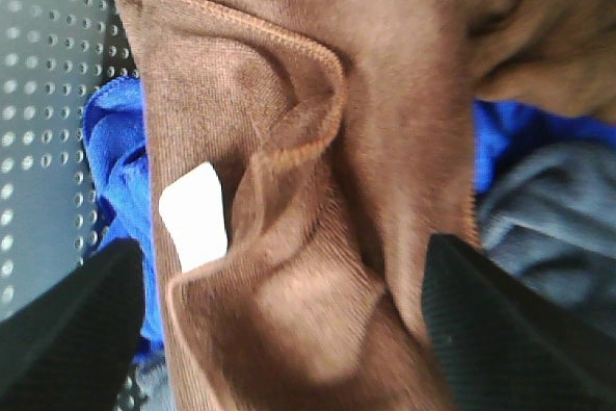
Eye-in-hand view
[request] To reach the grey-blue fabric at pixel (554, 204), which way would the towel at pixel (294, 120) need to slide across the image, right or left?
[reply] right
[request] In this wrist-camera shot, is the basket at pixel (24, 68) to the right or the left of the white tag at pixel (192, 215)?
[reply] left
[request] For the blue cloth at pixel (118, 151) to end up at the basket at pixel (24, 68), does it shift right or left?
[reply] left
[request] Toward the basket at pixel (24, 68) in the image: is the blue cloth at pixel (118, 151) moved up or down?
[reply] up
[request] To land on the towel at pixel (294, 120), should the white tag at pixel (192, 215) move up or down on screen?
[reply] up
